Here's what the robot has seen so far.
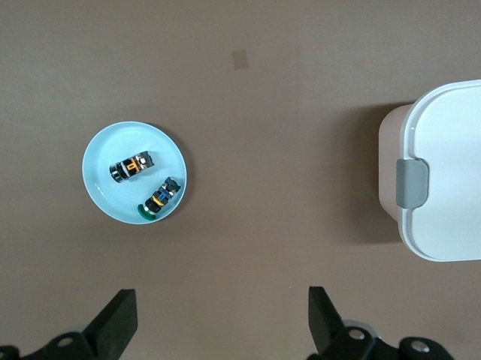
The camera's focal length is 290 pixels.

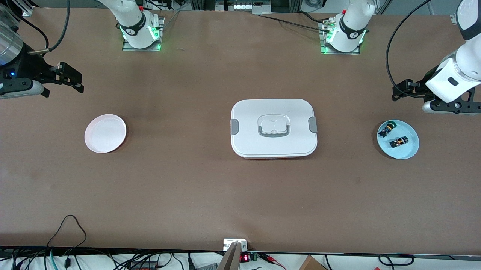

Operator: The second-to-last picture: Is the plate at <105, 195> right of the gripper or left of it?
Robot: left
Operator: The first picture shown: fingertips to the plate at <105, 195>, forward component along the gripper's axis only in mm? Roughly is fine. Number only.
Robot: 376
